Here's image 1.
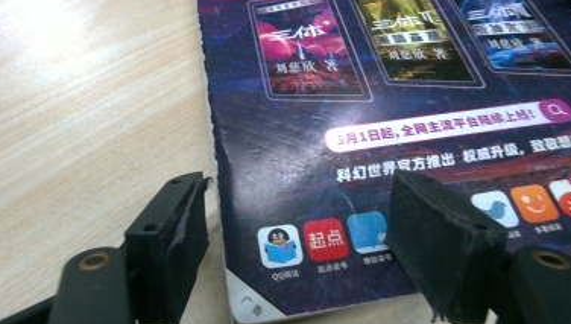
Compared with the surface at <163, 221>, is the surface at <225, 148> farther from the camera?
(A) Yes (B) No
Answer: A
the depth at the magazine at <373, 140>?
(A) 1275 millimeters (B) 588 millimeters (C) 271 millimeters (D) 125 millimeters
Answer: D
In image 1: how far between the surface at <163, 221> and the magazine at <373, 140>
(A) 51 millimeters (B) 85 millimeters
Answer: B
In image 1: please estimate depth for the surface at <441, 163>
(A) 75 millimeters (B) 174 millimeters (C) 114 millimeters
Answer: C
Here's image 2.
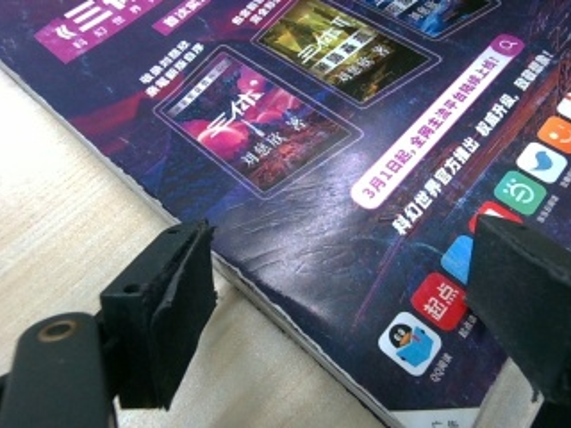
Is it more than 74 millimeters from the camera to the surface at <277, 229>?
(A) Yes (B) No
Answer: A
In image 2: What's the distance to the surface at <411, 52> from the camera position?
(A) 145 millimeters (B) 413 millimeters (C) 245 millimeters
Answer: A
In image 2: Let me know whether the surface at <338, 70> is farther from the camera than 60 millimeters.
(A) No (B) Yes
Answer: B
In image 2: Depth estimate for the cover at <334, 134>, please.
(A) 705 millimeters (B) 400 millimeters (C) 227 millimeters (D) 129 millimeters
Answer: D
